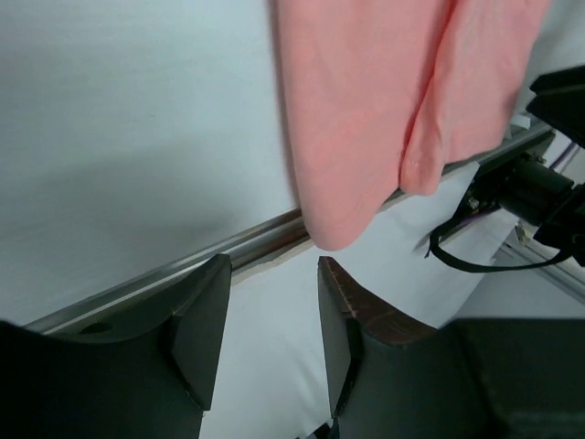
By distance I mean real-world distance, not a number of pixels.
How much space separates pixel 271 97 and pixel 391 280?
0.299m

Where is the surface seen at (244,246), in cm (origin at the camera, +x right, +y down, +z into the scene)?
(-2.3, 1.3, 20.4)

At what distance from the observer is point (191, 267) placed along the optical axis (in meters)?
0.185

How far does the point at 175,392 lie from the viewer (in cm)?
8.4

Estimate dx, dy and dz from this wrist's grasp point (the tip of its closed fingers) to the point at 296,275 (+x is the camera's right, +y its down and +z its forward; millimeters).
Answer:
(13, 20, 102)

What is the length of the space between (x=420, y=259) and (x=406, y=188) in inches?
7.20

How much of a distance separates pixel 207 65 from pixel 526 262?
0.789 m

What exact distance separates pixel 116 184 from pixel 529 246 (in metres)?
0.785

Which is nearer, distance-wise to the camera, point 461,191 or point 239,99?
point 239,99

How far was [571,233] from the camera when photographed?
1.170 feet

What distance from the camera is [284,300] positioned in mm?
263

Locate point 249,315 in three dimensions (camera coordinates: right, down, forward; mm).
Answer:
(-24, 63, 245)

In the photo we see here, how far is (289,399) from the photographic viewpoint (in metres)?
0.435

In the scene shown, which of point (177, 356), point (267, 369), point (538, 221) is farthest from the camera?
point (538, 221)

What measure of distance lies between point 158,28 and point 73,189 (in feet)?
0.199

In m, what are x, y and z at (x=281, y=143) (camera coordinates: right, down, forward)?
(-0.002, -0.038, 0.172)

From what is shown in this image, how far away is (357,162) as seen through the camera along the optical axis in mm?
219

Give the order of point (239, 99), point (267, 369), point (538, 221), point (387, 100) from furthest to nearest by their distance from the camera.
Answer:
point (538, 221)
point (267, 369)
point (387, 100)
point (239, 99)

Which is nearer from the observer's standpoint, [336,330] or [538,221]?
[336,330]

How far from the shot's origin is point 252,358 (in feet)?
0.961

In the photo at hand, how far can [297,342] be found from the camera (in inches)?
13.14

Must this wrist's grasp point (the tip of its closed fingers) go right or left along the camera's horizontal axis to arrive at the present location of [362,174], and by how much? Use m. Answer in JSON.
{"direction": "right", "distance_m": 0.054}

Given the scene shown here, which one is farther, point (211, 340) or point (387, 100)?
point (387, 100)

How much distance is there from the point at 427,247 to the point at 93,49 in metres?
0.378

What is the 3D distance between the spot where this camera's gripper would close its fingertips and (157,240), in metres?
0.054

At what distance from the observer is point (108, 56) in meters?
0.105

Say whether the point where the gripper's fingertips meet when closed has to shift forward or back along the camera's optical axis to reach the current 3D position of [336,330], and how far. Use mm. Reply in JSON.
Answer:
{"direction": "back", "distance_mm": 49}
